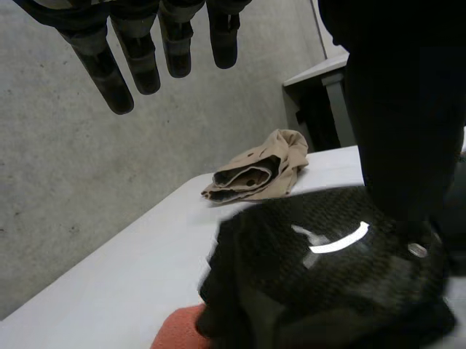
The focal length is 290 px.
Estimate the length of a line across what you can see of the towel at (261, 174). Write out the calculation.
True size ~ 25.5 cm
Endpoints: (220, 202), (307, 144)
Apparent size = sqrt((307 - 220)**2 + (202 - 144)**2) = 105 px
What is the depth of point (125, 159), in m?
0.815
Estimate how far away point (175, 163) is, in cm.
96.9
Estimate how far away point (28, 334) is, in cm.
46.5
